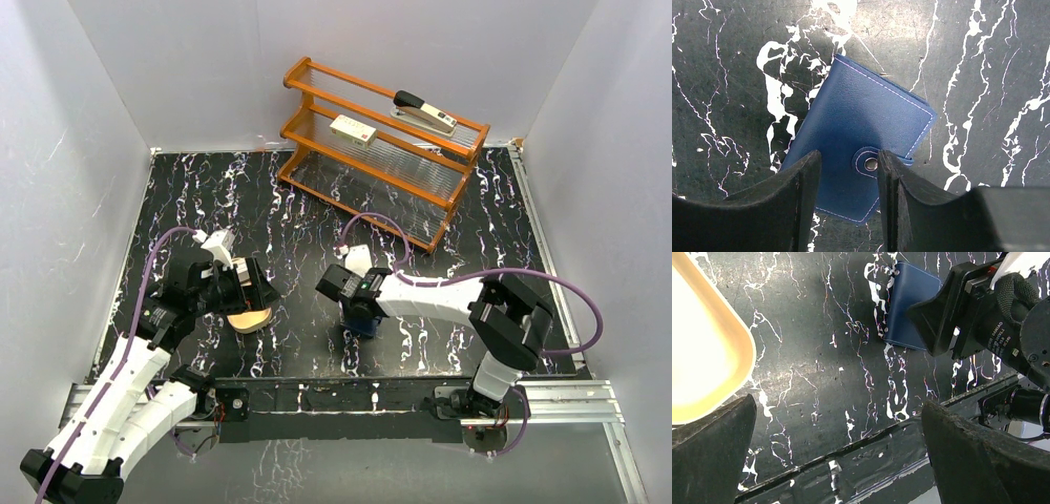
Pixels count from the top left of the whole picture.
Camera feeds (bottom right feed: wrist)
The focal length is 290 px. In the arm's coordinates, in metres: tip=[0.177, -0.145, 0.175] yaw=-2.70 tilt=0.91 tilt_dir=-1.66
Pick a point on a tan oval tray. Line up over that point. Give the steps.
Tan oval tray: at (678, 348)
Going straight down, the gripper lands at: (751, 367)
Error right in the image ≈ -0.064 m
Error up in the image ≈ 0.020 m
Image right, in the arm's axes = (cos(yaw), sin(yaw)) = (cos(-2.70), sin(-2.70)) = (-0.904, -0.427)
Image up, in the arm's axes = (-sin(yaw), cos(yaw)) = (0.427, -0.904)
Move = error right × image right + error up × image up = -0.064 × (-0.904, -0.427) + 0.020 × (0.427, -0.904) = (0.066, 0.009) m
Goal = tip + move = (0.177, -0.145) + (0.066, 0.009) = (0.243, -0.136) m
Distance to move = √(0.066² + 0.009²) = 0.067 m
Lined up before the move (within 0.02 m)? 0.067 ≥ 0.02, so no
